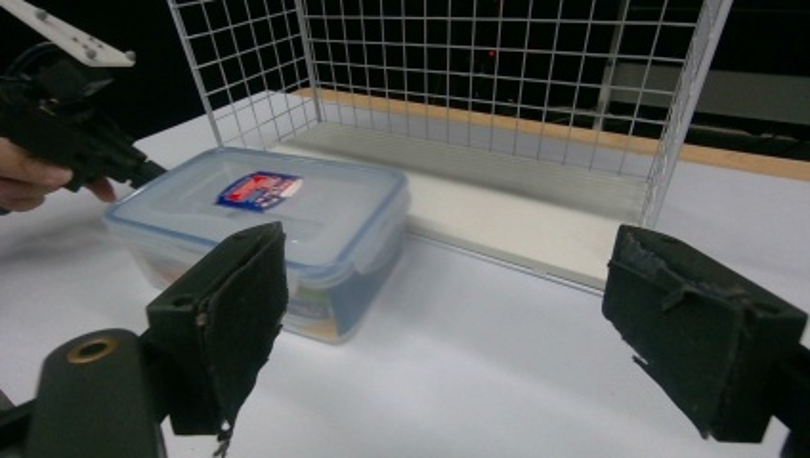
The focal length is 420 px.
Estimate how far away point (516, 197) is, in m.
0.370
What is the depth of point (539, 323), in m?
0.271
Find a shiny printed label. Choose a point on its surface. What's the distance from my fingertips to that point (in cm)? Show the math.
Where the fingertips would meet: at (436, 260), depth: about 11.2 cm
Shiny printed label: at (258, 189), depth: about 30.1 cm
Ahead = object depth - fingertip depth = 30.1 - 11.2 = 18.9 cm
Right of the fingertips: about -11.4 cm
Down from the fingertips: about -3.7 cm
Straight-line distance = sqrt(ahead^2 + right^2 + down^2) = sqrt(18.9^2 + (-11.4)^2 + (-3.7)^2) = 22.4 cm
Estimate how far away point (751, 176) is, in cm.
40.5
